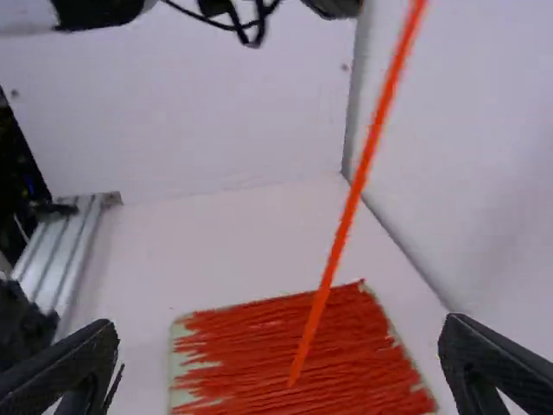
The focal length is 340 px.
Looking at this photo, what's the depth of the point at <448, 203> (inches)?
Close to 24.2 in.
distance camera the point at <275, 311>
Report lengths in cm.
Approximately 60.5 cm.
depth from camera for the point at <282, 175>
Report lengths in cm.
Maybe 96.3 cm.
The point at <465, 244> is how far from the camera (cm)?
About 59.2 cm.
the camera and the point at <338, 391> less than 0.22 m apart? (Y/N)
N
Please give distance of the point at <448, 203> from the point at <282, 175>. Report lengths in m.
I'd say 0.465 m.
